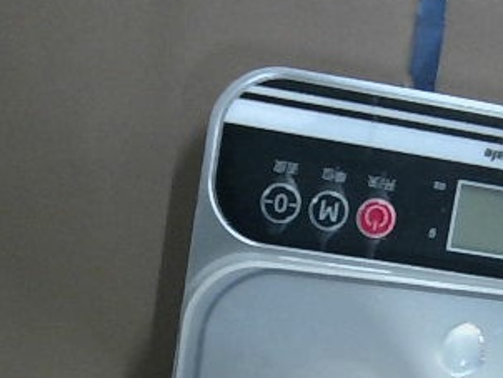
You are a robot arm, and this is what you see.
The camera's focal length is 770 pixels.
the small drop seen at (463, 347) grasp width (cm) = 1.4
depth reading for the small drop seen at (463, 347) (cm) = 22.8
